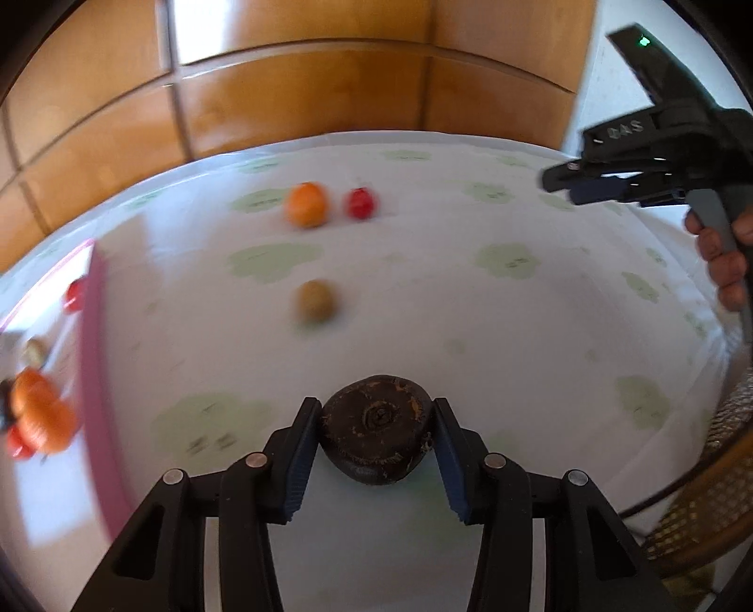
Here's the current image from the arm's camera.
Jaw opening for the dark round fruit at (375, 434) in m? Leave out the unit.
0.041
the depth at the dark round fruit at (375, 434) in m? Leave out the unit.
0.098
